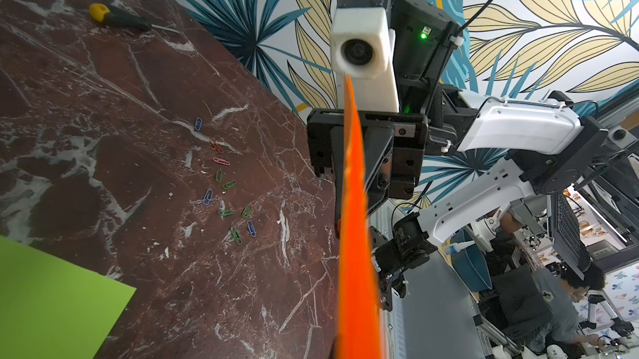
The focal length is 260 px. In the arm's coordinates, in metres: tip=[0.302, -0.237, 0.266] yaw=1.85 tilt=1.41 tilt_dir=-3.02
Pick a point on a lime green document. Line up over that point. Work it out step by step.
Lime green document: pixel (50, 309)
Going straight down, the gripper lands: below the picture
Gap right in the picture ≈ -0.107 m
Gap up in the picture ≈ 0.070 m
Picture right, in the arm's axes = (cos(yaw), sin(yaw)) = (cos(1.85), sin(1.85)) = (-0.276, 0.961)
Picture up, in the arm's axes = (-sin(yaw), cos(yaw)) = (-0.961, -0.276)
Move = gap right · picture right + gap up · picture up = -0.107 · (-0.276, 0.961) + 0.070 · (-0.961, -0.276) = (-0.038, -0.122) m
Goal = tip + move = (0.302, -0.237) + (-0.038, -0.122) = (0.264, -0.359) m
Distance to move = √((-0.038)² + (-0.122)²) = 0.128 m
Lined up before the move (within 0.02 m)? 0.128 ≥ 0.02, so no
